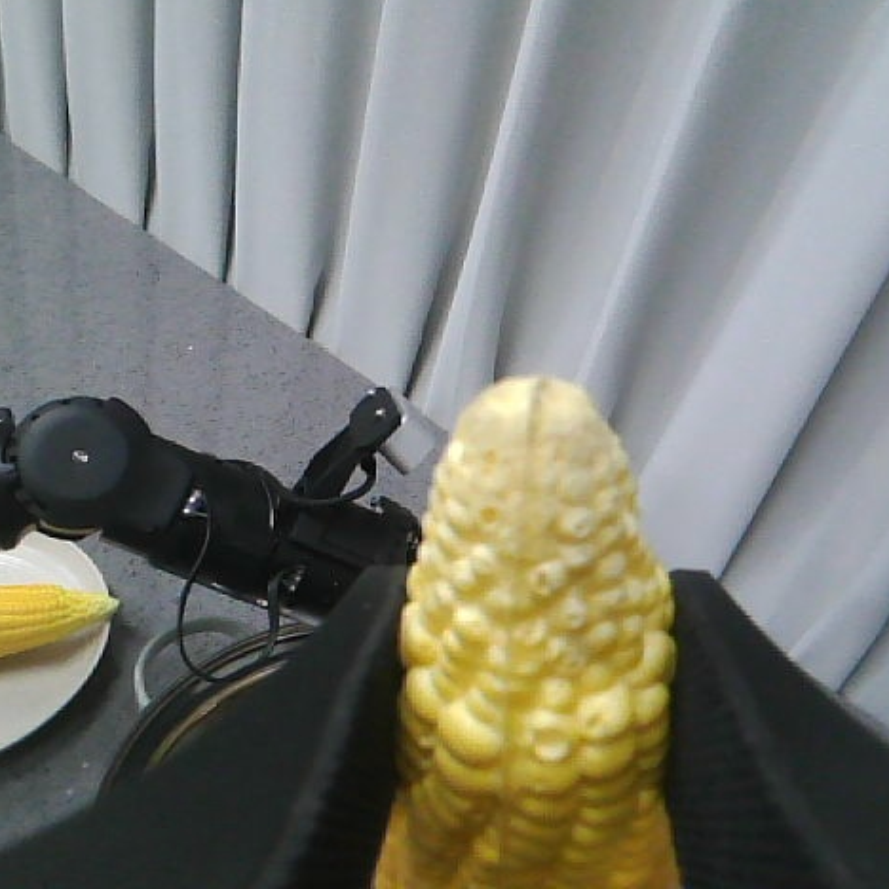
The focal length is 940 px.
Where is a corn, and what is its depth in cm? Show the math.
Position in the image: (538, 652)
Opposite edges: (401, 633), (667, 633)
Span in the image = 667 - 401 = 266 px
True span ≈ 3.0 cm
Depth = focal length · true span / span in the image = 940 · 3.0 / 266 = 10.6 cm
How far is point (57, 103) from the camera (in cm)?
100.2
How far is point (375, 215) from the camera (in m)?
0.803
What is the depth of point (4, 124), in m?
1.075
